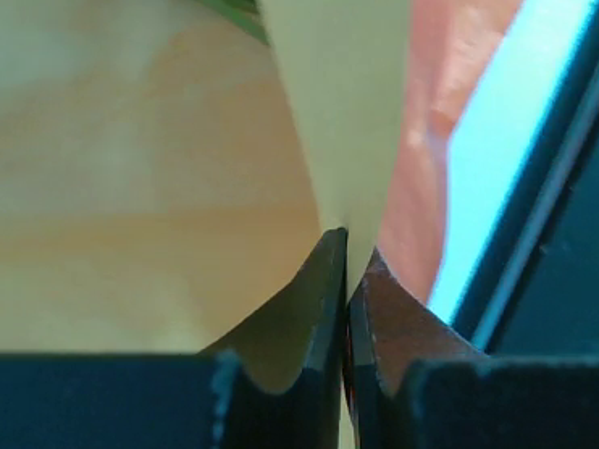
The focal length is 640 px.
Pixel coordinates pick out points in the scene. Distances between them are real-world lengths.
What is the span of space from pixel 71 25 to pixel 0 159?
5.8 centimetres

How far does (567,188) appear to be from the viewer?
320 millimetres

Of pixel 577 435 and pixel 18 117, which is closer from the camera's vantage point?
pixel 577 435

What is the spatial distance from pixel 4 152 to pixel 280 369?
0.680 ft

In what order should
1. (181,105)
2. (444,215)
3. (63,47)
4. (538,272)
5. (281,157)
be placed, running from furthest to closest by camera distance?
(538,272)
(444,215)
(281,157)
(181,105)
(63,47)

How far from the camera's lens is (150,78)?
0.800 ft

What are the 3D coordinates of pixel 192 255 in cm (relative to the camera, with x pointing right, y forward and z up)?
(-4.6, 28.6, -1.3)

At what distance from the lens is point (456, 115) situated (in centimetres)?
27.7

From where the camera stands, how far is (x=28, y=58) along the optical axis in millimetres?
230

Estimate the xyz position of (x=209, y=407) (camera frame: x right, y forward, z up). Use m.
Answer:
(-0.005, 0.034, -0.009)

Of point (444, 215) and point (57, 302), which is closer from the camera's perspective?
point (57, 302)

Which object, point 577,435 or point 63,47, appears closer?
point 577,435

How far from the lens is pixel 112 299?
0.287m

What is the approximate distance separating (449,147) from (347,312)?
0.208 meters

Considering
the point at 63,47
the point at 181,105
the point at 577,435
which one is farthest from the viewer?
the point at 181,105

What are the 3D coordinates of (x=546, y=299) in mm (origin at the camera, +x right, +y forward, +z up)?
(141, 354, -43)

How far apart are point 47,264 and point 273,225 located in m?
0.095

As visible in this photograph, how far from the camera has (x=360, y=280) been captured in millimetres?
108

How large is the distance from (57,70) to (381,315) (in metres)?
0.187

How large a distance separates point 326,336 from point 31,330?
0.758 ft

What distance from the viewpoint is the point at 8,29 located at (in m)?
0.224

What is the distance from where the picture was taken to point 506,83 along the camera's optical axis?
0.282 m

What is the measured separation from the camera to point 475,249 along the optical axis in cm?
32.6
